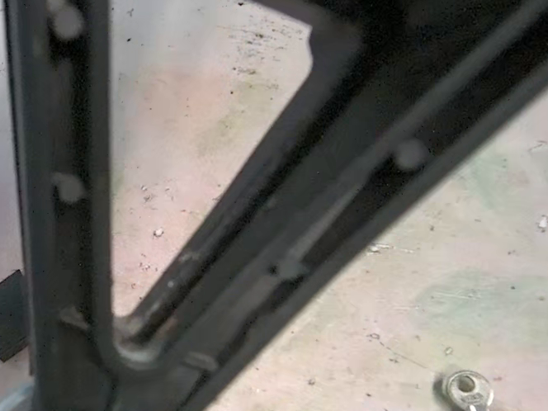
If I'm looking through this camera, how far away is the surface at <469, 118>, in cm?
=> Approximately 6.6 cm.
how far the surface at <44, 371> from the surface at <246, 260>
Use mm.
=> That's roughly 27 mm.
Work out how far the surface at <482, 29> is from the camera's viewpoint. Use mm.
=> Close to 64 mm.
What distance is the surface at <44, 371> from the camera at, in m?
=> Somewhere near 0.061 m.
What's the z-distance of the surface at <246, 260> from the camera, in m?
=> The depth is 0.067 m.
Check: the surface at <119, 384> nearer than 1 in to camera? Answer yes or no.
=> No
